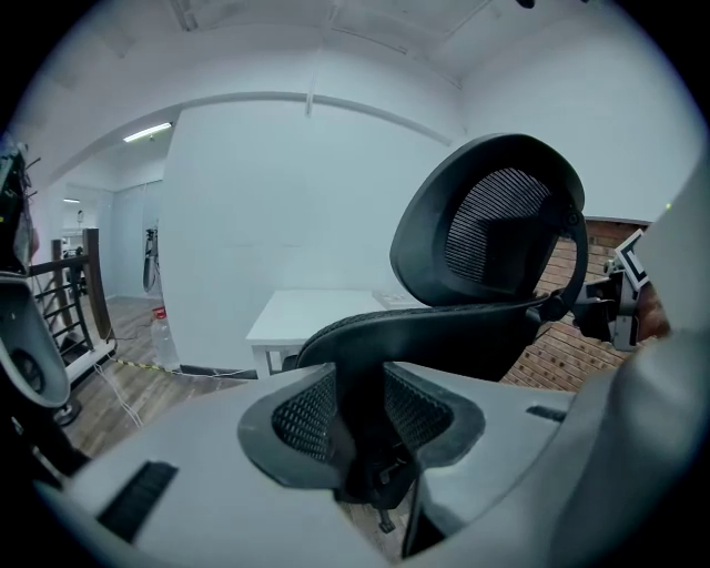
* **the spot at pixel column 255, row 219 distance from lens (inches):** 37.1
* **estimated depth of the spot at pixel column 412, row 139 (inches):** 42.8
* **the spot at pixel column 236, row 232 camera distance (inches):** 36.4
